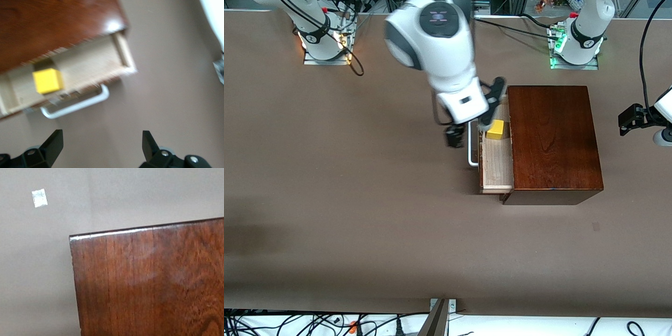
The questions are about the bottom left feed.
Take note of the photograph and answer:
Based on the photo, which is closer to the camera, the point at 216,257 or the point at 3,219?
the point at 216,257

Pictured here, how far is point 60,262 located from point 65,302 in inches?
3.03

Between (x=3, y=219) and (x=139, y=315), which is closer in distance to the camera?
(x=139, y=315)

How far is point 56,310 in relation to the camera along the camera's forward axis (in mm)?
546

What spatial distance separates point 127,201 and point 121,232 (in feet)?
0.713

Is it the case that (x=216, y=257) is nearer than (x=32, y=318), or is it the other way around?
(x=216, y=257)

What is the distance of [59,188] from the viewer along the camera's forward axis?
1.754 feet

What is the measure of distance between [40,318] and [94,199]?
24.8 centimetres

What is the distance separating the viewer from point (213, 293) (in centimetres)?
35.3

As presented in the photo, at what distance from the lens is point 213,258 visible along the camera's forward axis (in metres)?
0.350

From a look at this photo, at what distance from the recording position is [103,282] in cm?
34.1

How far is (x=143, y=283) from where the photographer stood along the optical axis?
1.131 feet

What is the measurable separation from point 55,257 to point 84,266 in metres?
0.216

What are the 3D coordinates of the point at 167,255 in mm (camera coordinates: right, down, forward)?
(62, 4, 345)

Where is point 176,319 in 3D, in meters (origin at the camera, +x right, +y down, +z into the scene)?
(0.076, 0.080, 0.351)

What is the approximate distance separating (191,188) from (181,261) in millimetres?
251

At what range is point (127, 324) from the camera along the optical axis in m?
0.346

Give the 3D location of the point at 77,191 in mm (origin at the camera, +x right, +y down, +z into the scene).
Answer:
(-63, -109, 538)

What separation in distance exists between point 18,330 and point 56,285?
0.383ft

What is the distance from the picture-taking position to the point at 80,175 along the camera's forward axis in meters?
0.537

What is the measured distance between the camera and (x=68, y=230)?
21.27 inches
